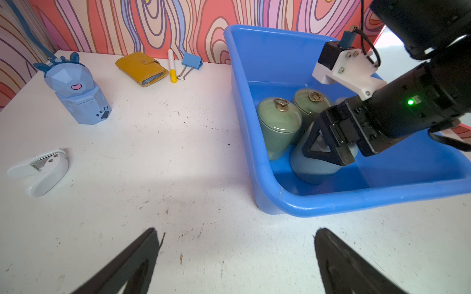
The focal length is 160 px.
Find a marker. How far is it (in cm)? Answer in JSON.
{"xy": [170, 51], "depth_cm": 47.5}
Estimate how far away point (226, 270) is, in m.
0.22
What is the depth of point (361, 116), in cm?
19.8
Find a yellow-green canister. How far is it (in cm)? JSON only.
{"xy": [280, 118], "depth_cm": 26.6}
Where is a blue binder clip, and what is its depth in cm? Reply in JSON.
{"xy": [192, 61], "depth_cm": 46.4}
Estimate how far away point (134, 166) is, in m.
0.28
